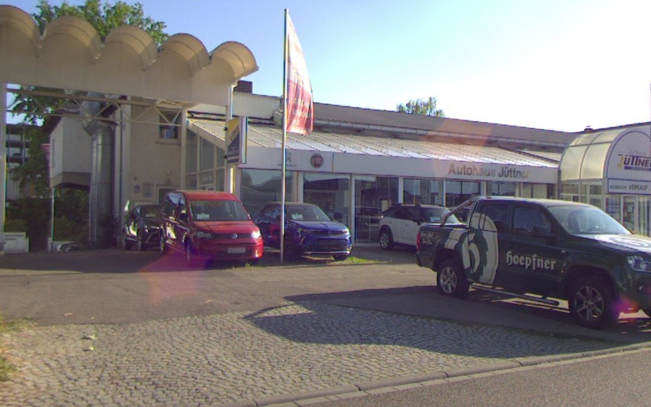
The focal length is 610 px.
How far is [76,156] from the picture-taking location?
1220 inches

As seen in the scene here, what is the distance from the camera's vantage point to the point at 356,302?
31.7 ft

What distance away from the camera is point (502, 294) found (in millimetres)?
11335

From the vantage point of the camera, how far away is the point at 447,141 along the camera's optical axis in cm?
3028

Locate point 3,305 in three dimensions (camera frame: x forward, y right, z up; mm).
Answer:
(8692, -4502, -1365)

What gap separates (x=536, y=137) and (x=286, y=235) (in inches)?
911

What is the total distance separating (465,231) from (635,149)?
62.1 ft

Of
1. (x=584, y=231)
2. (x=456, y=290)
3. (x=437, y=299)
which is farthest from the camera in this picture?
(x=456, y=290)

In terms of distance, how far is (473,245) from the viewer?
1053 centimetres

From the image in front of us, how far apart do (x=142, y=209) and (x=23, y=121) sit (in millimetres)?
43459

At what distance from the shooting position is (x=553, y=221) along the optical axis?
30.2ft

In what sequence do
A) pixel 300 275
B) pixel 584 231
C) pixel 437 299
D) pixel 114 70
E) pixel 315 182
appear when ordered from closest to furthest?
pixel 584 231 < pixel 437 299 < pixel 300 275 < pixel 114 70 < pixel 315 182

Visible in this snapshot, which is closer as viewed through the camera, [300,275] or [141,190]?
[300,275]

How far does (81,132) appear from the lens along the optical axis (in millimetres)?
31106

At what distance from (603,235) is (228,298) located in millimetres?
5724

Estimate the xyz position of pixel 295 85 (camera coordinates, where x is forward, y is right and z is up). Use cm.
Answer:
(1642, -80, 307)

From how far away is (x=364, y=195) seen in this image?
30556mm

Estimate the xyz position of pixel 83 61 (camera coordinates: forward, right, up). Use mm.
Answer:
(17877, -7011, 3969)

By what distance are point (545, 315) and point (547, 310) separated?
2.72 feet

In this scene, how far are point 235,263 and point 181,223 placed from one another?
1.76m

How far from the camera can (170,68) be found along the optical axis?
19.1m

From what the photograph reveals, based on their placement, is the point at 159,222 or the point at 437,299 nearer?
the point at 437,299

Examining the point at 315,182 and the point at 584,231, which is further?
the point at 315,182
